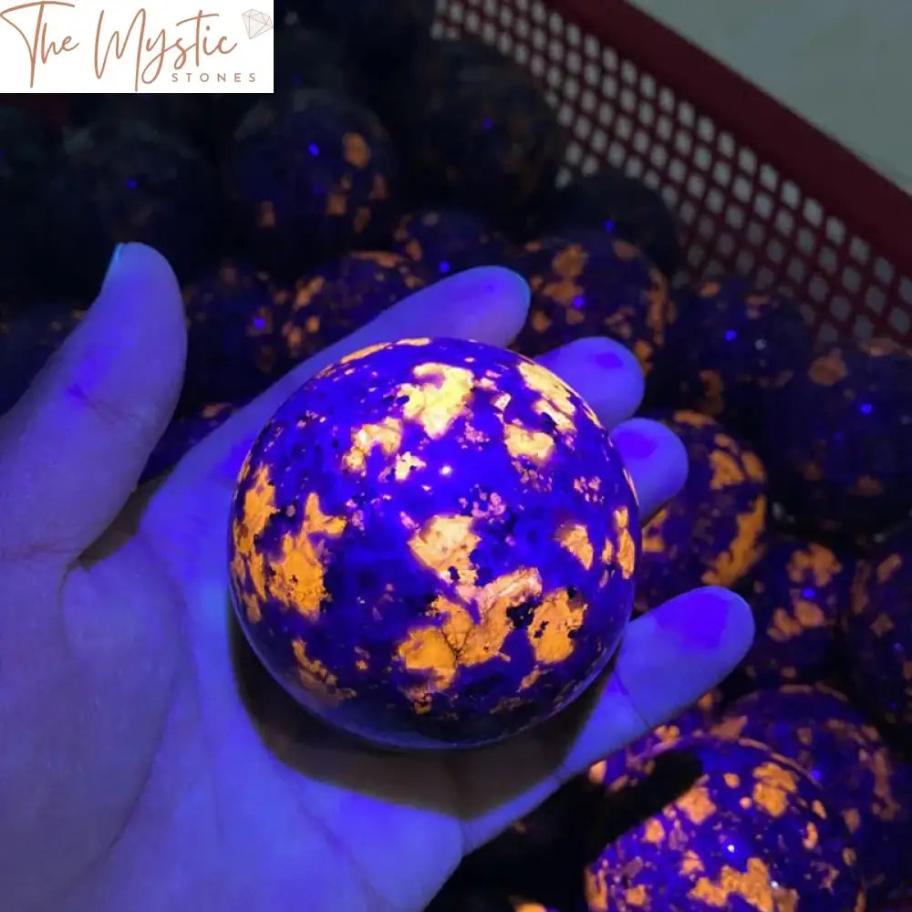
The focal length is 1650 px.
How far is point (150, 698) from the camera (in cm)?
30.4
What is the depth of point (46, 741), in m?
0.278
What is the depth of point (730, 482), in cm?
36.0
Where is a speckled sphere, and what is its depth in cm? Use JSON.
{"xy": [435, 544], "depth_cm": 25.4}
